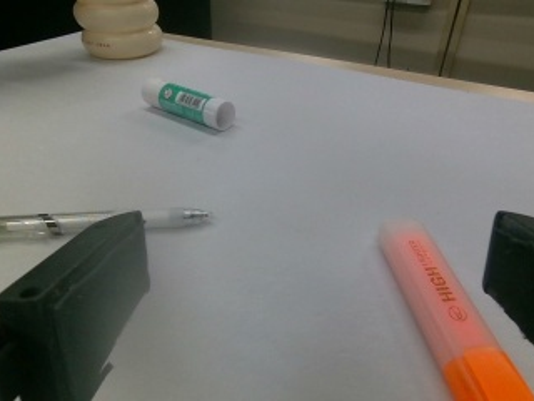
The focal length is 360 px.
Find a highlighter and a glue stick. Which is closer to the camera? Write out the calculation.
Highlighter: pixel (439, 293), depth ≈ 15.3 cm
Glue stick: pixel (187, 102), depth ≈ 30.6 cm
Compare the depths: 15.3 < 30.6
Closer to the camera: highlighter
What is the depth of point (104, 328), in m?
0.07
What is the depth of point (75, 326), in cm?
6.2
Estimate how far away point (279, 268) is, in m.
0.18
